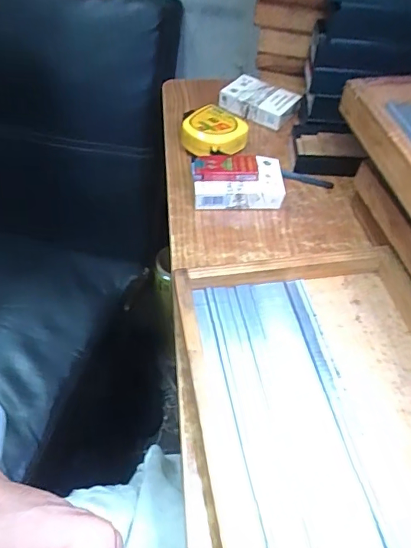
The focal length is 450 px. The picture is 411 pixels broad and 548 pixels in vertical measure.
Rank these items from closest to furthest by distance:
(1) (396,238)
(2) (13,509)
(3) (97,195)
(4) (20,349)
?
(2) (13,509)
(1) (396,238)
(4) (20,349)
(3) (97,195)

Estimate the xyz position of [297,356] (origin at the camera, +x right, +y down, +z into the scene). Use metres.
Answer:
(0.072, 0.064, 0.359)

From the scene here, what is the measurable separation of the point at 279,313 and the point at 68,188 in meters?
0.658

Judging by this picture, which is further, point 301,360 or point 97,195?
point 97,195

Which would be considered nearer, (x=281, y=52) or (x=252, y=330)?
(x=252, y=330)

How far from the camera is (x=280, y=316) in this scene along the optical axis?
0.380 m

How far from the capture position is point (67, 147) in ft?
2.631

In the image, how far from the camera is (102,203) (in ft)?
3.051

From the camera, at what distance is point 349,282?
41.1 cm

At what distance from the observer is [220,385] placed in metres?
0.333

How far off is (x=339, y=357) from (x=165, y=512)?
20.4 centimetres

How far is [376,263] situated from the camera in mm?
410

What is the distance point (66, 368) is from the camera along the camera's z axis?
0.747m

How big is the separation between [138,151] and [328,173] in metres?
0.396

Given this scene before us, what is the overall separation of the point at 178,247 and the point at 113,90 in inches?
16.84

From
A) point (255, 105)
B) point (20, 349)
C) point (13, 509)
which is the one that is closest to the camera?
point (13, 509)

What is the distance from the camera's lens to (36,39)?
2.544 feet

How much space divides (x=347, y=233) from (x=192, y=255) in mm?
158

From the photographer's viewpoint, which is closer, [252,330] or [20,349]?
[252,330]

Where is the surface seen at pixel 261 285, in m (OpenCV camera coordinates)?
(0.049, 0.010, 0.399)

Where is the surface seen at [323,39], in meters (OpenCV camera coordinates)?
(0.123, -0.245, 0.475)

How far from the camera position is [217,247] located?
0.436 metres

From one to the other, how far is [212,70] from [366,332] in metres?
0.640
